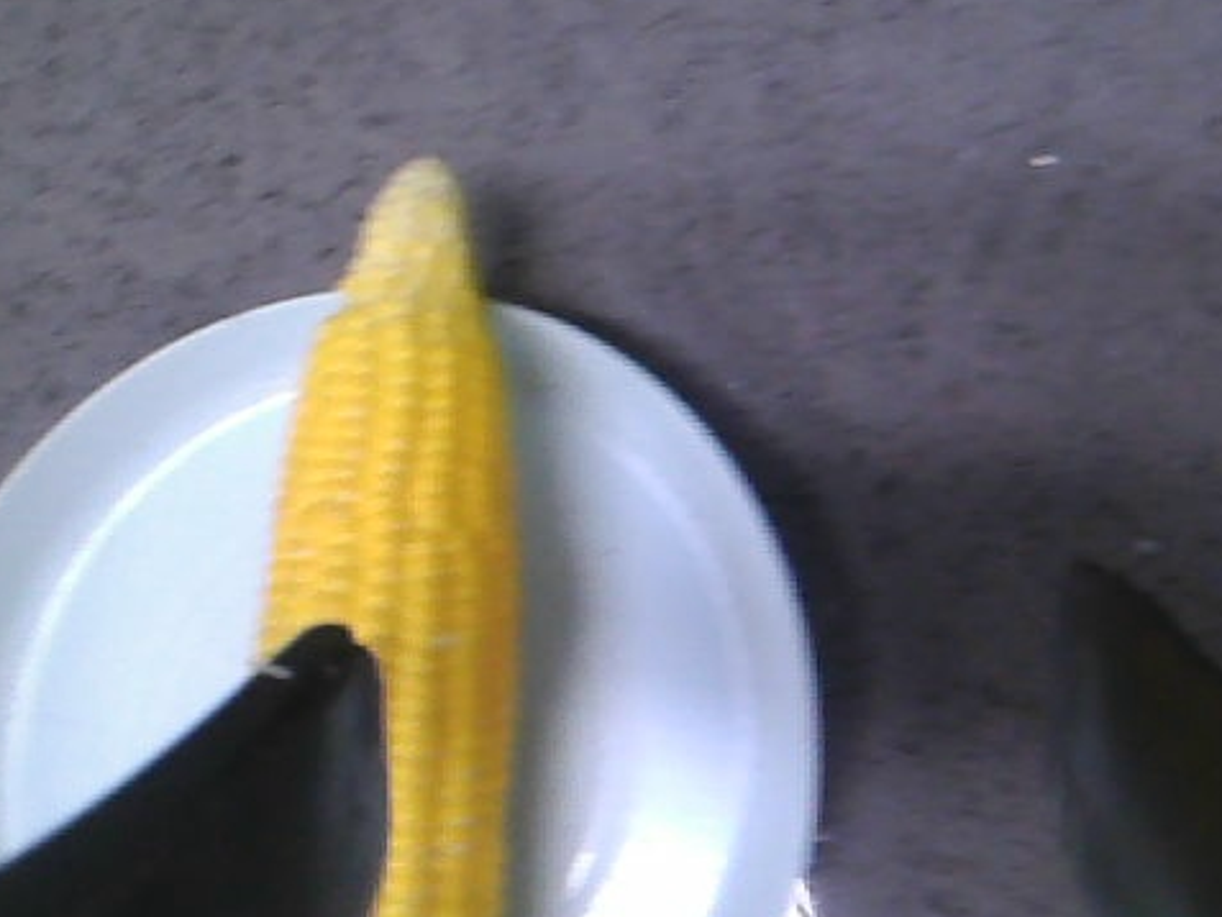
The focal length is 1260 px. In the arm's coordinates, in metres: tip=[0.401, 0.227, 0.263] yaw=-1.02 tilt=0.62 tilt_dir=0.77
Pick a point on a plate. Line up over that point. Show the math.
Plate: at (88, 623)
Going straight down, the gripper lands at: (842, 688)
Gap right in the image ≈ -0.157 m
Gap up in the image ≈ 0.018 m
Image right, in the arm's axes = (cos(yaw), sin(yaw)) = (cos(-1.02), sin(-1.02)) = (0.523, -0.852)
Image up, in the arm's axes = (-sin(yaw), cos(yaw)) = (0.852, 0.523)
Move = gap right × image right + gap up × image up = -0.157 × (0.523, -0.852) + 0.018 × (0.852, 0.523) = (-0.067, 0.143) m
Target = tip + move = (0.401, 0.227) + (-0.067, 0.143) = (0.334, 0.370) m
Distance to move = √((-0.067)² + 0.143²) = 0.158 m
Already lined up (within 0.02 m)? 0.158 ≥ 0.02, so no
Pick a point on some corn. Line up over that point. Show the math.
Corn: at (395, 546)
Going straight down, the gripper lands at: (842, 688)
Gap right in the image ≈ -0.071 m
Gap up in the image ≈ 0.026 m
Image right, in the arm's axes = (cos(yaw), sin(yaw)) = (cos(-1.02), sin(-1.02)) = (0.523, -0.852)
Image up, in the arm's axes = (-sin(yaw), cos(yaw)) = (0.852, 0.523)
Move = gap right × image right + gap up × image up = -0.071 × (0.523, -0.852) + 0.026 × (0.852, 0.523) = (-0.015, 0.074) m
Target = tip + move = (0.401, 0.227) + (-0.015, 0.074) = (0.386, 0.301) m
Distance to move = √((-0.015)² + 0.074²) = 0.076 m
Already lined up (within 0.02 m)? 0.076 ≥ 0.02, so no
